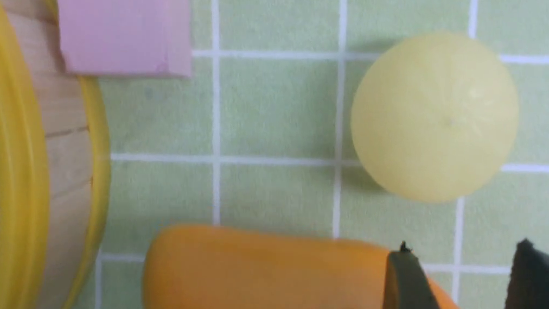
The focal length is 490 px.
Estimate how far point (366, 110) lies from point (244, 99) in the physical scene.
That's roughly 48 mm.

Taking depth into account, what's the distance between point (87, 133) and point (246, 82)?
About 60 mm, straight-line.

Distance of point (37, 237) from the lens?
Roughly 134 mm.

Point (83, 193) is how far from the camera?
About 167 mm from the camera.

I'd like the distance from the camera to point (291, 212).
Its depth is about 192 mm.

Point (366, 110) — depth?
I'd say 166 mm.

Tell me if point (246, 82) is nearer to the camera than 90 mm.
no

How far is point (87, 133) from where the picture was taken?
Estimated at 171 mm.

